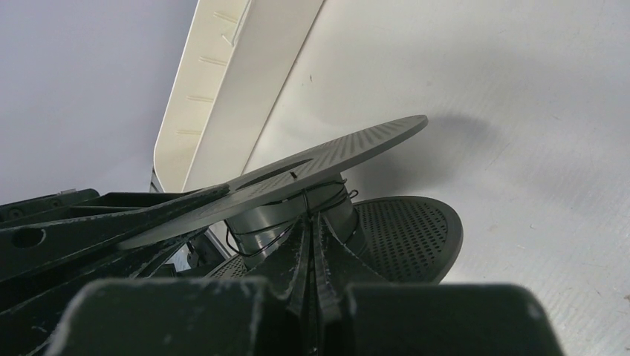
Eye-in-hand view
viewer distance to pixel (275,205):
17cm.
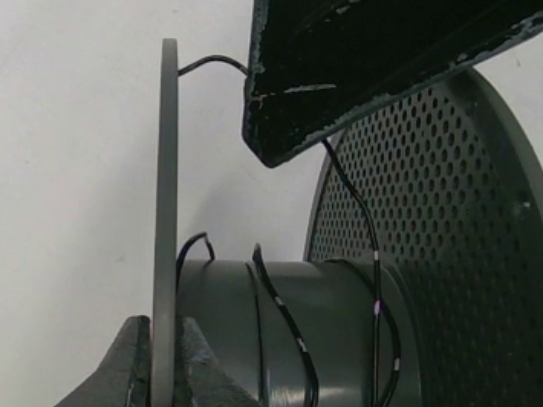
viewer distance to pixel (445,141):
17cm.
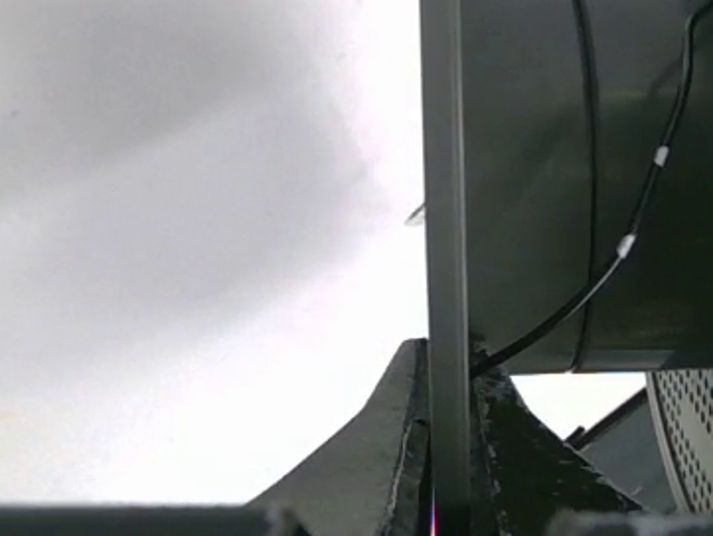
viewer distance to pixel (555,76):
15cm.
